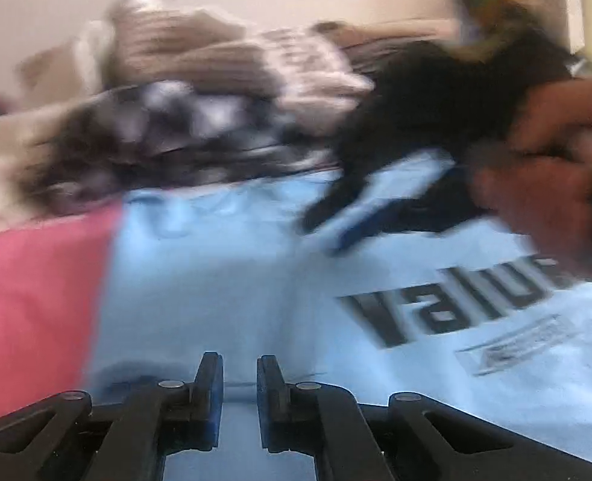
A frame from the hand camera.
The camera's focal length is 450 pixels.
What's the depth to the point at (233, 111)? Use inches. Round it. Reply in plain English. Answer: From where the picture was taken, the point at (233, 111) is about 15in away.
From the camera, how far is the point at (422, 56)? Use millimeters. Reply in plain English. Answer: The estimated depth of the point at (422, 56) from the camera is 200mm.
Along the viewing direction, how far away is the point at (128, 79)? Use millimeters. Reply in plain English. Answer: The point at (128, 79) sits 398mm from the camera.
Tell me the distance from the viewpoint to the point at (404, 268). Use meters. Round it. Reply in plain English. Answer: In camera coordinates, the point at (404, 268) has a depth of 0.28m.
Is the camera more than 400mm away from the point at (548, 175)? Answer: No.
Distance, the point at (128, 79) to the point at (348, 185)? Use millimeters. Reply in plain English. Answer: distance from the point at (128, 79) to the point at (348, 185) is roughly 269mm
